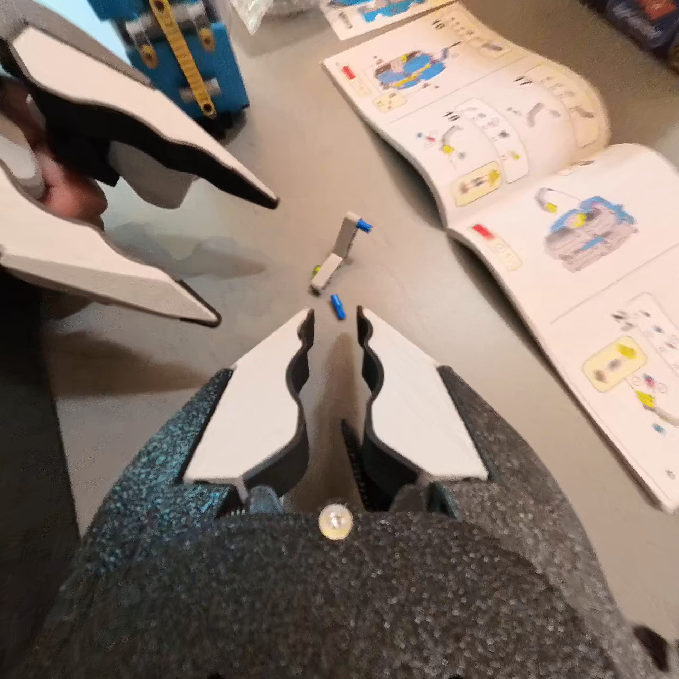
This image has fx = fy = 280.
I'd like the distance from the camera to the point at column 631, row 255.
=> 16.5cm
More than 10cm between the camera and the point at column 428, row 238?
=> yep
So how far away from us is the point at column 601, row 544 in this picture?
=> 13.8cm
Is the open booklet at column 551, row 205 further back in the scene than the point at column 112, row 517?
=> yep
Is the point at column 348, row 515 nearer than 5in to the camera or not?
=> yep
